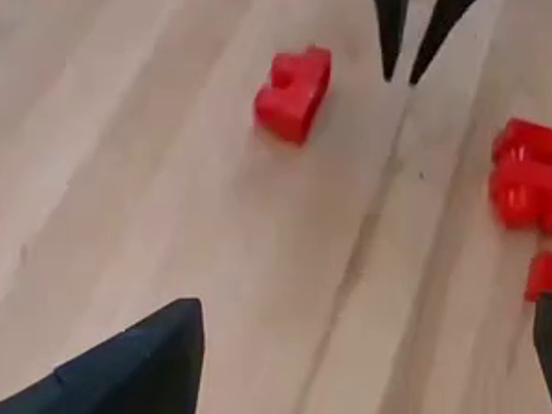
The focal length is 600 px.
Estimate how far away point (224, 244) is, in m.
0.381
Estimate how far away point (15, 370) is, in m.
0.336
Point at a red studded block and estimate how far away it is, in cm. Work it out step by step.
Location: (290, 96)
Opposite edges: (270, 80), (321, 101)
Span in the image = √((321 - 270)² + (101 - 80)²) = 55 px
Actual span ≈ 3.9 cm
Distance = focal length · actual span / span in the image = 600 · 3.9 / 55 = 42.5 cm
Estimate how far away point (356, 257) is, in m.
0.390
